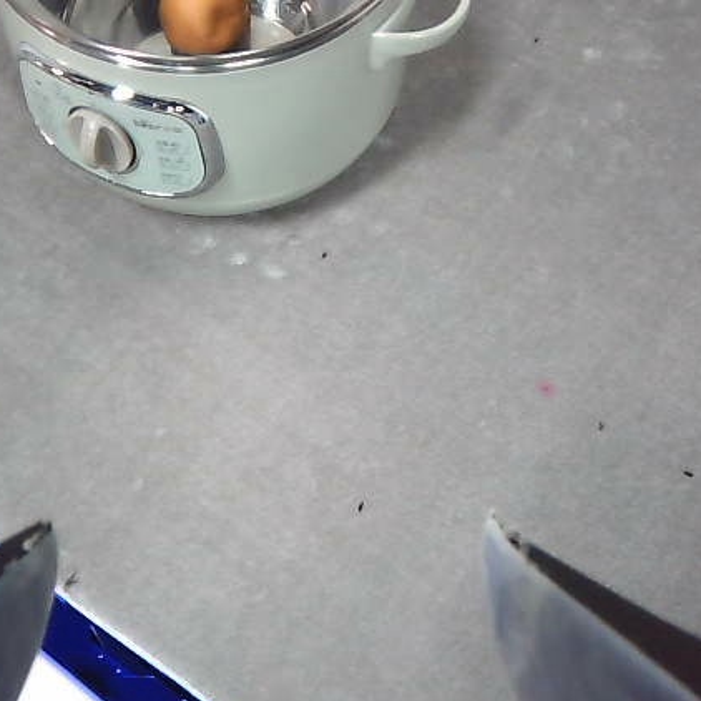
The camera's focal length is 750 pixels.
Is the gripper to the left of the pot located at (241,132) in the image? no
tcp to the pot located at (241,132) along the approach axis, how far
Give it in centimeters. 30.9 centimeters
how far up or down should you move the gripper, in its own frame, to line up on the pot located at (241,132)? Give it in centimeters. 5.9 centimeters up
